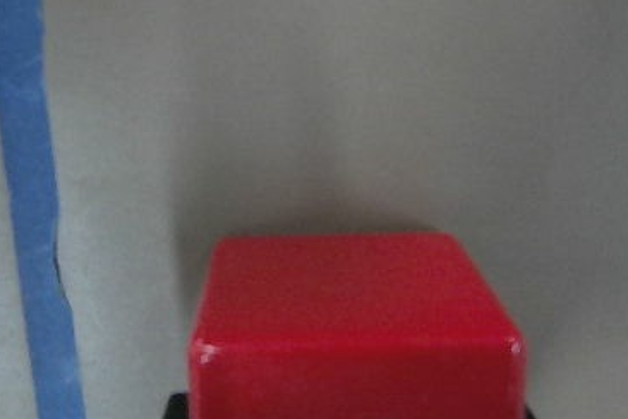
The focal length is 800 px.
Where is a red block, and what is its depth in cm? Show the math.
Position in the image: (357, 361)
Opposite edges: (189, 395), (522, 395)
Size in the image = 522 - 189 = 333 px
Physical size ≈ 4.9 cm
Distance = focal length * physical size / size in the image = 800 * 4.9 / 333 = 11.8 cm
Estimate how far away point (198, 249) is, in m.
0.163
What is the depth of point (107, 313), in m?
0.165
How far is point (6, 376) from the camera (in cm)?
16.7
